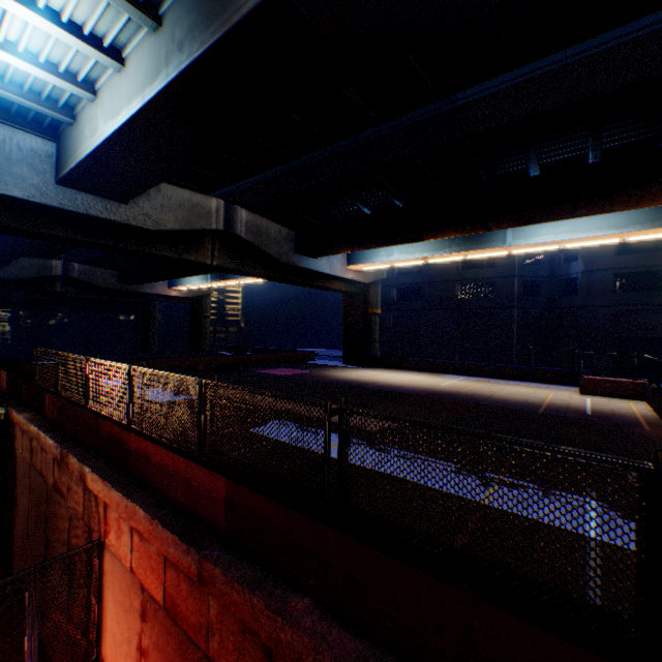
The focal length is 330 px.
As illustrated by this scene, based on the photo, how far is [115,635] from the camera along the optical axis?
6.35m

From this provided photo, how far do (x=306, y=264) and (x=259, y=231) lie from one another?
13.1 feet

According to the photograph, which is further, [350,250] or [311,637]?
[350,250]

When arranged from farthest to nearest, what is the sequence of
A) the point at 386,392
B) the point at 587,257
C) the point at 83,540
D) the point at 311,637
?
the point at 587,257
the point at 386,392
the point at 83,540
the point at 311,637

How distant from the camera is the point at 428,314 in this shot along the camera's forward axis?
119ft

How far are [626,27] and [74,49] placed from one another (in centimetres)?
1309

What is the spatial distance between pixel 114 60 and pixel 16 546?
15.6 metres

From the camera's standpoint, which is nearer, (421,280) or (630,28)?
(630,28)

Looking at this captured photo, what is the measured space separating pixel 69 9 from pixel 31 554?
47.4 ft

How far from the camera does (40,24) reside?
6551 mm

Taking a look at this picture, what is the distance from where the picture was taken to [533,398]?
611 inches

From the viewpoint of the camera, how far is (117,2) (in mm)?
6074

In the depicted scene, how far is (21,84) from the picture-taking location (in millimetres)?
8727

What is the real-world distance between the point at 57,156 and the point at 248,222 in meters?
7.81

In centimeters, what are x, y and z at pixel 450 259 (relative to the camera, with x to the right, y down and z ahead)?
(739, -445, 2047)

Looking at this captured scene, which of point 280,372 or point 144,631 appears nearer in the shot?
point 144,631

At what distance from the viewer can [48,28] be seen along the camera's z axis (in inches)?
261

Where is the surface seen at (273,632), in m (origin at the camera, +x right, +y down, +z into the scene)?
(-0.59, 3.11, 3.41)

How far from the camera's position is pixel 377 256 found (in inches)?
886

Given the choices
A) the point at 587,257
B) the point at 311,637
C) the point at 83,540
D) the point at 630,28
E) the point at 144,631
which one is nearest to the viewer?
the point at 311,637

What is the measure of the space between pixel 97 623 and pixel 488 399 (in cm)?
1477

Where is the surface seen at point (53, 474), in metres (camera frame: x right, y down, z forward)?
(-7.46, 3.85, 8.89)

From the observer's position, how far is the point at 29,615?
19.1 ft
